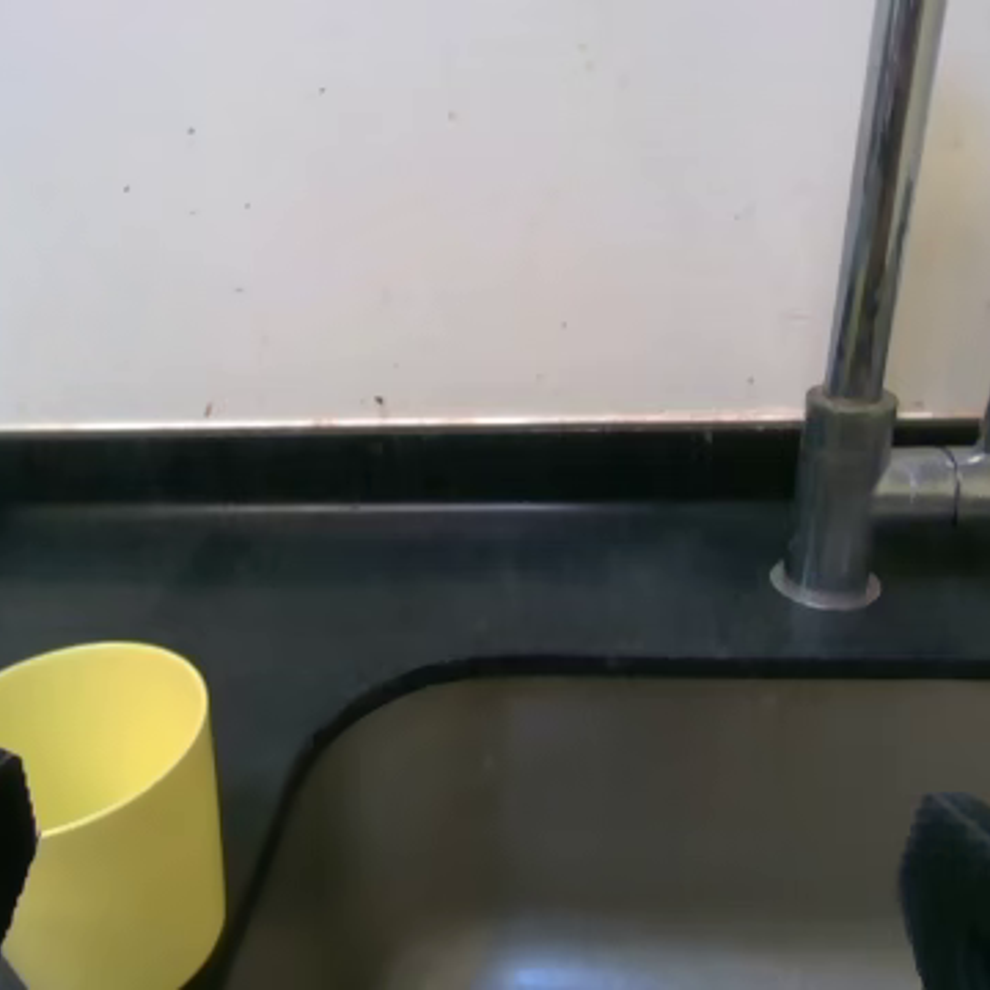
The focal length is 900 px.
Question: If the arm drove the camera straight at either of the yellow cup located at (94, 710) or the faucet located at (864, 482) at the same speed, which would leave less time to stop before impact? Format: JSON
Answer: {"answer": "the yellow cup"}

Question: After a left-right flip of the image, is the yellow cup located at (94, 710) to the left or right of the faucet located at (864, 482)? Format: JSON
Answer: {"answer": "right"}

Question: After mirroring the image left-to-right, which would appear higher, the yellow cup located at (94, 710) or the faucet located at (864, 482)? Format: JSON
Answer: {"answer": "the faucet"}

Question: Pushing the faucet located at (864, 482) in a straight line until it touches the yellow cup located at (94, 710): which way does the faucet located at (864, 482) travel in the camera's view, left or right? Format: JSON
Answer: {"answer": "left"}

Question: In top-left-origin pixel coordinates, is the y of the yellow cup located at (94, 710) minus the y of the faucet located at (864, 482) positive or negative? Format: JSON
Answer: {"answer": "positive"}

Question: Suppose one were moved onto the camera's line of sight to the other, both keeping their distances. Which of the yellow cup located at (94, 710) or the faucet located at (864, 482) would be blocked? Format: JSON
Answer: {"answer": "the faucet"}

